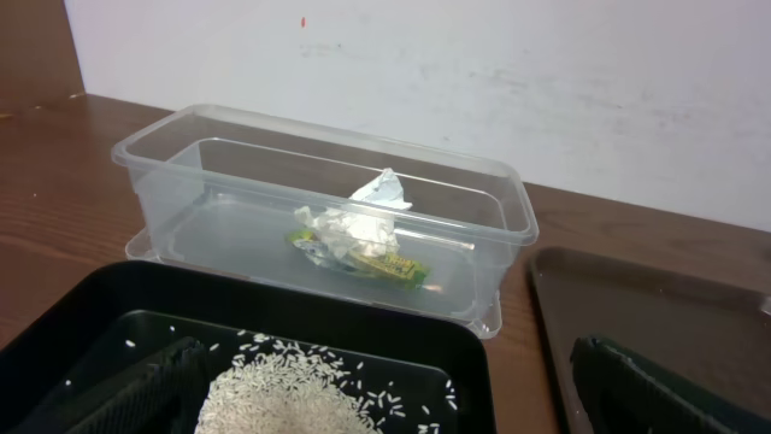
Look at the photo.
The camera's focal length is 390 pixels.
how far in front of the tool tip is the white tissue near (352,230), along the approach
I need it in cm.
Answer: 18.0 centimeters in the pointing direction.
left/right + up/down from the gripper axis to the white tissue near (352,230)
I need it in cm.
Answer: Shift 2.6 centimeters to the left and 6.1 centimeters down.
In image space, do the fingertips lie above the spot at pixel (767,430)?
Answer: Yes.
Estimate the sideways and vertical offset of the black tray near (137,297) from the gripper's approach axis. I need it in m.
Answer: Aligning the claw with the black tray near (137,297) in the end effector's frame takes 0.182 meters to the left and 0.104 meters down.
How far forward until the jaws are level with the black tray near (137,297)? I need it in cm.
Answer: 15.7 centimeters from the fingertips.
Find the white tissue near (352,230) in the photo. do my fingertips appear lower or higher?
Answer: In the photo, the fingertips appear lower than the white tissue near (352,230).
